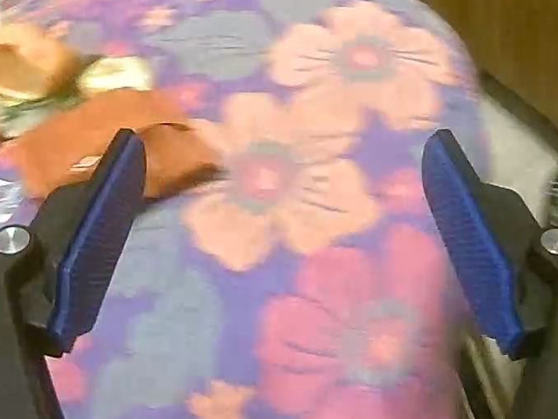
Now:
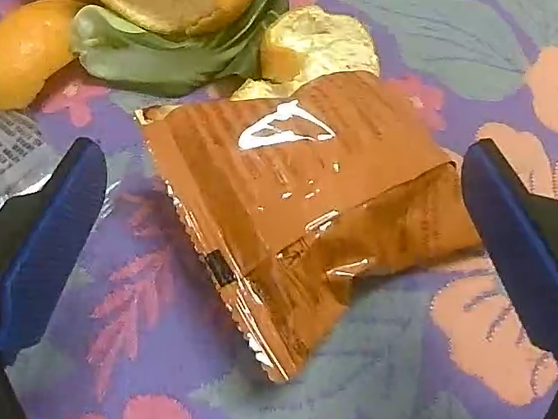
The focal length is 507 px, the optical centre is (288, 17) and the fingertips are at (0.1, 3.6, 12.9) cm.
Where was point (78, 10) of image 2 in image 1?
out of view
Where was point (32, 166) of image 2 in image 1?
out of view
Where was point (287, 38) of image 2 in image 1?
[93, 82]
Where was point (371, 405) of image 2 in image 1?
[148, 278]
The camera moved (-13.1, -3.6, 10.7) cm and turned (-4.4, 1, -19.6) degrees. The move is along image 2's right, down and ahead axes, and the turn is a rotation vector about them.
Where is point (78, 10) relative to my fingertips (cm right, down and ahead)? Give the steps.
Match in image 1: out of view, so can't triangulate
Depth by eye: about 21.3 cm
Right of the camera: about -9.4 cm
Down from the camera: about -0.3 cm
Offset = (right, down, depth) - fingertips = (-9.4, -0.3, 21.3) - (0.1, 3.6, 12.9) = (-9.5, -3.9, 8.4) cm
If I closed now, would that point be between the fingertips? no
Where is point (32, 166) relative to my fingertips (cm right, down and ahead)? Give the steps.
Match in image 1: out of view, so can't triangulate
Depth by eye: about 15.8 cm
Right of the camera: about -9.1 cm
Down from the camera: about 5.3 cm
Offset = (right, down, depth) - fingertips = (-9.1, 5.3, 15.8) - (0.1, 3.6, 12.9) = (-9.2, 1.7, 2.9) cm
If I closed now, would that point be between the fingertips? no
